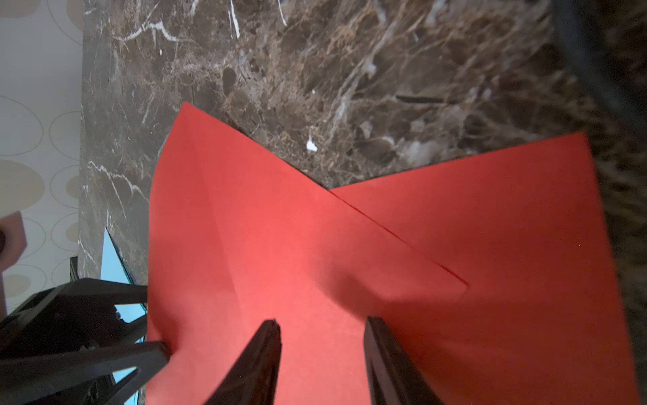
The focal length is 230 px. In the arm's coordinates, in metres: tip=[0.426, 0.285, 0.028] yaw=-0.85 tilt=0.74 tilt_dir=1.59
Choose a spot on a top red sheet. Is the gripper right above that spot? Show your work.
Top red sheet: at (261, 248)
Going straight down, the gripper lands at: (338, 318)
Offset right in the picture ≈ -0.053 m
Offset up in the picture ≈ 0.024 m
Picture right, in the arm's axes = (cos(yaw), sin(yaw)) = (cos(-0.85), sin(-0.85)) = (0.660, -0.751)
Picture up, in the arm's axes = (-sin(yaw), cos(yaw)) = (0.751, 0.660)
Move = offset right · picture right + offset up · picture up = -0.053 · (0.660, -0.751) + 0.024 · (0.751, 0.660) = (-0.017, 0.056) m
New position = tip + move = (0.426, 0.285) + (-0.017, 0.056) = (0.409, 0.341) m
Length of the move = √((-0.017)² + 0.056²) = 0.059 m
Lined up (within 0.02 m)? 0.059 ≥ 0.02, so no
